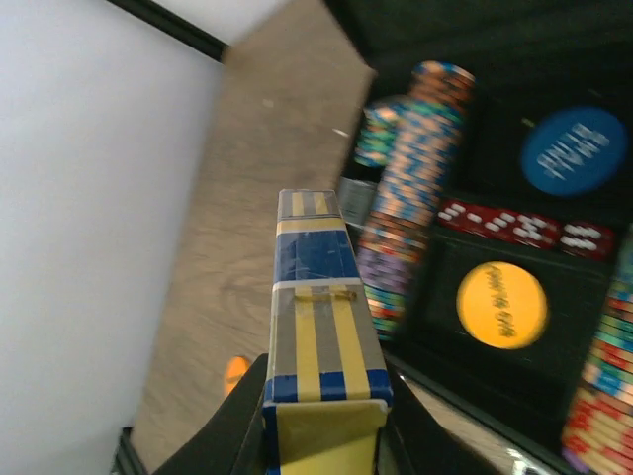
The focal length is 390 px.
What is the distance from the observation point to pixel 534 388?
19.3cm

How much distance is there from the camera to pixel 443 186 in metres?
0.244

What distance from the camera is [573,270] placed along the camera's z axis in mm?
184

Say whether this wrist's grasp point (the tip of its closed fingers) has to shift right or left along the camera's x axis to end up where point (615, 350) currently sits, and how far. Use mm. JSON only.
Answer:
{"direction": "right", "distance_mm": 112}

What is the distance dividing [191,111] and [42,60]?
9.45 inches

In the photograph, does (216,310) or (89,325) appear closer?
(216,310)

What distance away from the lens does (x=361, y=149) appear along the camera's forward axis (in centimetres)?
30.0

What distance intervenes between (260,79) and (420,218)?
16.20 inches

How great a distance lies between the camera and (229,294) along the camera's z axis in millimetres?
481

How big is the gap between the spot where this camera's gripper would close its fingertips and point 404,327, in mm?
162

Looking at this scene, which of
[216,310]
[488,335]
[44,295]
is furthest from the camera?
[44,295]

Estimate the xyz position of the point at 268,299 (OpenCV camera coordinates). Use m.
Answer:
(-0.049, 0.066, 0.413)

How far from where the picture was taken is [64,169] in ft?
2.023

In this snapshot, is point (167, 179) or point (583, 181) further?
point (167, 179)

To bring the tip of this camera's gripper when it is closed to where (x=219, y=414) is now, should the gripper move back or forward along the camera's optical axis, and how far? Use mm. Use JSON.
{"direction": "back", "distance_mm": 32}

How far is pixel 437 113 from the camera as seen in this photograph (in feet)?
0.786

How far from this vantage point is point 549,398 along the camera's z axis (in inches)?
7.34

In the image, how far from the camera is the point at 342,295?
0.093 meters

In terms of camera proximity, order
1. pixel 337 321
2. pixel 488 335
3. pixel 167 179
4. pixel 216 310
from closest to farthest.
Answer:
pixel 337 321 < pixel 488 335 < pixel 216 310 < pixel 167 179

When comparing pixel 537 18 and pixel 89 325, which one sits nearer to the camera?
pixel 537 18

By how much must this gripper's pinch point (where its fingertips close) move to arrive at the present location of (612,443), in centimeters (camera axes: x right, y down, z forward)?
(10.5, 4.0, 4.2)

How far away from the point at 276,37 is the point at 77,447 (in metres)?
0.729

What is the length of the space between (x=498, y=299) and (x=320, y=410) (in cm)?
18.1

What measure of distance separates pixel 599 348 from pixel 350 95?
305 millimetres

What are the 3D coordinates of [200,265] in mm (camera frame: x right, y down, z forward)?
(-170, 42, 572)

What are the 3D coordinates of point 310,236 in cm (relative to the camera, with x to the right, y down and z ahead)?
(-0.1, 0.0, 12.0)

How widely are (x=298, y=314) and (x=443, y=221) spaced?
7.02 inches
